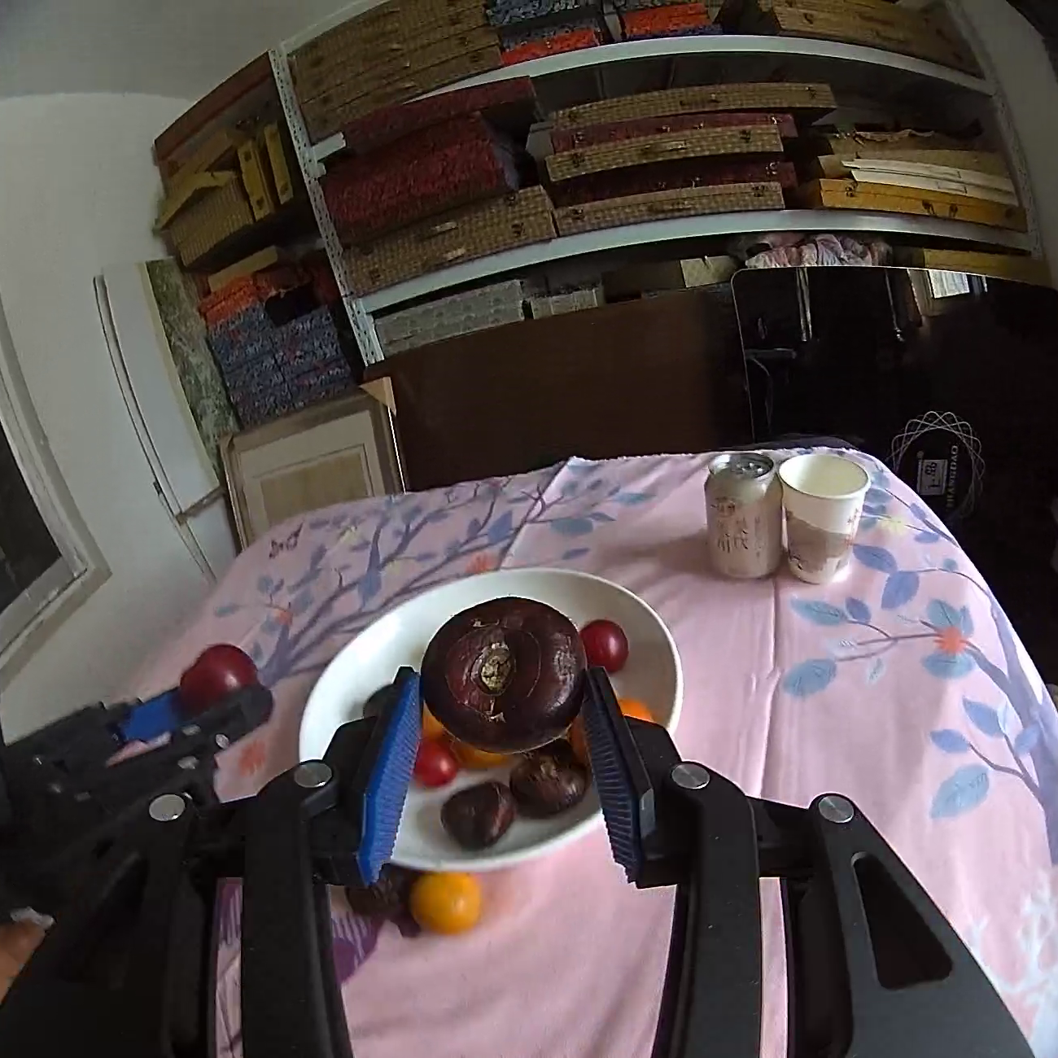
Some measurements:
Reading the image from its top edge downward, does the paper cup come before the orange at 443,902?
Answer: yes
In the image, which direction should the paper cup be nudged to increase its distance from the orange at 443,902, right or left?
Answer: right
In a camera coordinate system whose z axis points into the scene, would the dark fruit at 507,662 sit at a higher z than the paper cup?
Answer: no
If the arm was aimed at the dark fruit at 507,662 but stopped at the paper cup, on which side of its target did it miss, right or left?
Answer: right
